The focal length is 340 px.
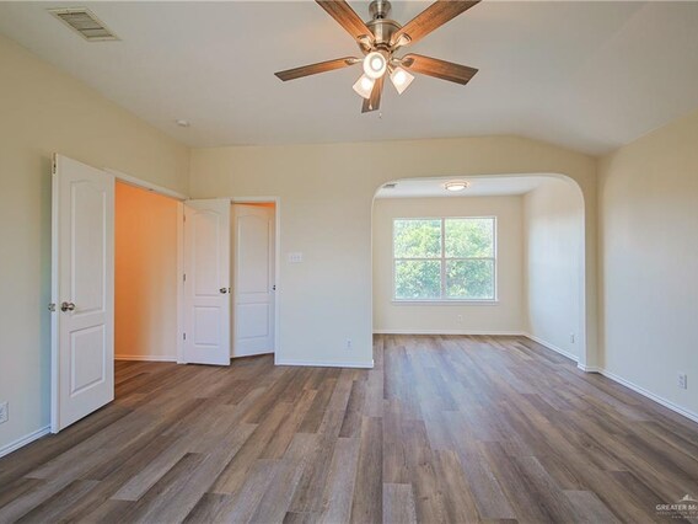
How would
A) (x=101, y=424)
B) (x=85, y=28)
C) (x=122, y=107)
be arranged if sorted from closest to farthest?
(x=85, y=28) < (x=101, y=424) < (x=122, y=107)

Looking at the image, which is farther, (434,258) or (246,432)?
(434,258)

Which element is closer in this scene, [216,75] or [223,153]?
[216,75]

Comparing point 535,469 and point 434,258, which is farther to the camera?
point 434,258

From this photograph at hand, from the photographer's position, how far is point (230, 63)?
8.62 feet

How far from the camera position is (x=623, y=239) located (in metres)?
3.83

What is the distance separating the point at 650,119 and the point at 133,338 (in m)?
6.33

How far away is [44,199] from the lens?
2.52m

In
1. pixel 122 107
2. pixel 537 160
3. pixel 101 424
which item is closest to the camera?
pixel 101 424

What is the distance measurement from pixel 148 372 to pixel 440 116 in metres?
4.51

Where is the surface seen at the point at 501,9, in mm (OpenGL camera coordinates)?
(924, 1536, -2121)

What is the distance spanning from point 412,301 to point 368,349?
2.52m

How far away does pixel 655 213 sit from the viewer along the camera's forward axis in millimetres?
3386

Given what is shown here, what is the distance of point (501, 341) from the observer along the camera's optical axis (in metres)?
6.02

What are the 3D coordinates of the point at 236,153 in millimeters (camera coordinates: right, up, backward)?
(-1526, 1466, -4524)

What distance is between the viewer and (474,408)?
3.16 meters

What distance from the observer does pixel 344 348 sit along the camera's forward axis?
4.40m

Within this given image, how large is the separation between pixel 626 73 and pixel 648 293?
206 cm

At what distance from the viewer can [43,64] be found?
8.24 feet

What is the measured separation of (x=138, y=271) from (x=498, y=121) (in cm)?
488

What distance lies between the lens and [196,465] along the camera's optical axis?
2.17 metres

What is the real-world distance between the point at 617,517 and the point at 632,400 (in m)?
2.07

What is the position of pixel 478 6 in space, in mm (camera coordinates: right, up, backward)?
(774, 1533, -2090)
